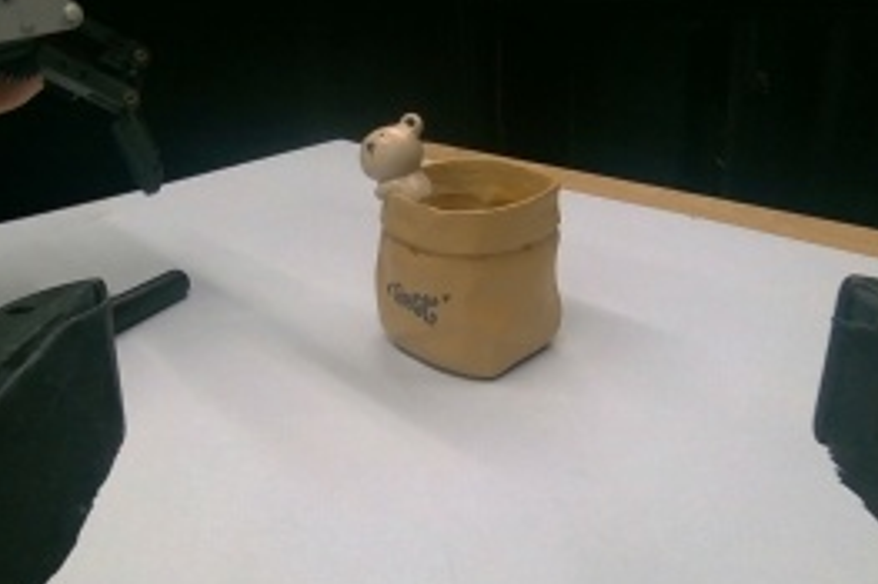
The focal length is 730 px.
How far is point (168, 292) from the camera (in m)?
0.41
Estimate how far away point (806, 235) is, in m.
0.45
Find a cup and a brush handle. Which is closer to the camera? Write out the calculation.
Cup: at (469, 268), depth ≈ 29.0 cm
Brush handle: at (148, 298), depth ≈ 39.3 cm
Depths: 29.0 < 39.3
Closer: cup
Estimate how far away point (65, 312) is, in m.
0.08
